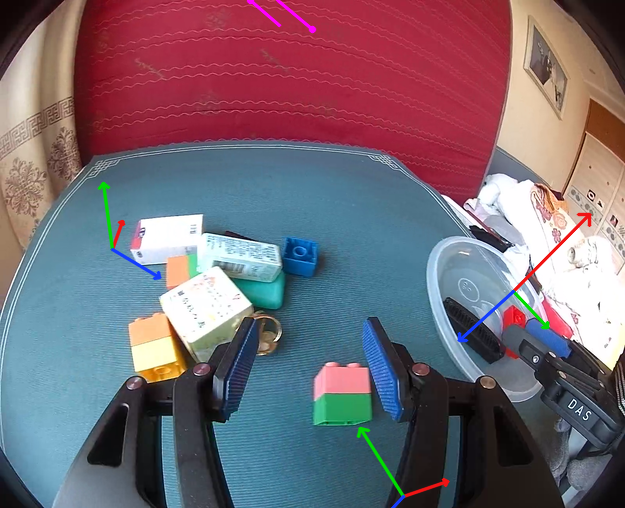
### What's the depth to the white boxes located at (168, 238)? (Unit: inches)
7.9 inches

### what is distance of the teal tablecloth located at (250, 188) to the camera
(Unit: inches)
13.1 inches

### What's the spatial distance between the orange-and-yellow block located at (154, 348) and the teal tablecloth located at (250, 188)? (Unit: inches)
10.4 inches

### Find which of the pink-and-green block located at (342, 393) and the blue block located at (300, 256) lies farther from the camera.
the blue block

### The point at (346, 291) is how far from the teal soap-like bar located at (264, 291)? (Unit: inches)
3.2 inches

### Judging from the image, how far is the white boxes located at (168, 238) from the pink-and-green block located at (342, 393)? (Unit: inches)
7.8 inches

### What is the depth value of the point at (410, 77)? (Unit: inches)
20.8 inches

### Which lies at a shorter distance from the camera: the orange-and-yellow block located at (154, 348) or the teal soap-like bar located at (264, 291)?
the orange-and-yellow block

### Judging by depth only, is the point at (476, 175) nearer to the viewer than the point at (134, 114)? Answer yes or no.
no

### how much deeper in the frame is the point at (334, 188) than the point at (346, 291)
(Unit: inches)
5.7 inches

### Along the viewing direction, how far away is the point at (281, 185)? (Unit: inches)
13.9 inches

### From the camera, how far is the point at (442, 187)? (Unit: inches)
34.0 inches

